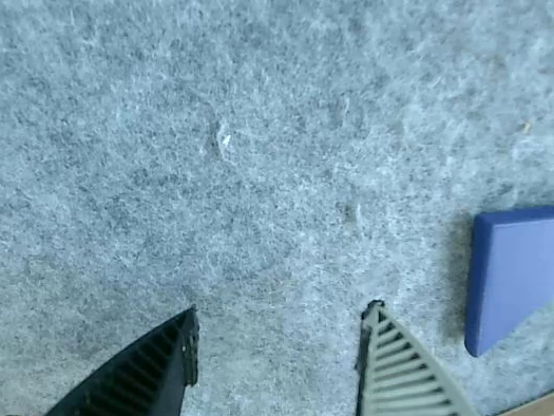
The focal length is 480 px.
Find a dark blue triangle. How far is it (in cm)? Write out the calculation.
Location: (512, 275)
Endpoints: (509, 210), (509, 334)
Apparent size = 334 - 210 = 124 px
Physical size ≈ 3.9 cm
Distance = focal length × physical size / apparent size = 480 × 3.9 / 124 = 15.1 cm
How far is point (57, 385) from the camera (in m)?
0.17
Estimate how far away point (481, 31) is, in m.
0.12
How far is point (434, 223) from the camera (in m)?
0.14
